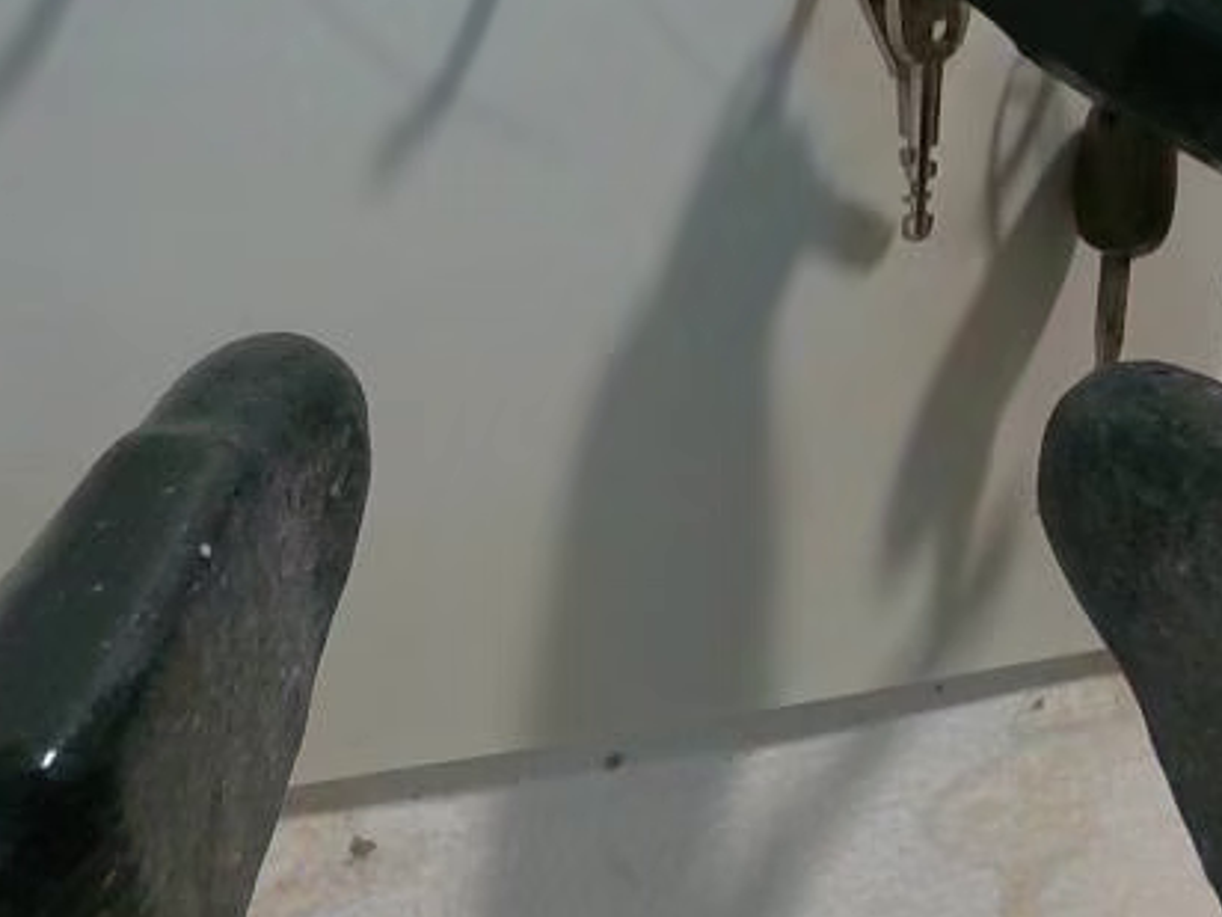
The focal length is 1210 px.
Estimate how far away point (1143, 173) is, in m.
0.237
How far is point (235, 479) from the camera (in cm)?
7.4
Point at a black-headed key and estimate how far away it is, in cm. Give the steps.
Pixel: (1125, 188)
Edges: (1078, 232), (1167, 232)
Size in pixels = 1167 - 1078 = 89 px
Actual size: about 1.7 cm
Depth = focal length * actual size / size in pixels = 1210 * 1.7 / 89 = 23.1 cm
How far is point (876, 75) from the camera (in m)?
0.233
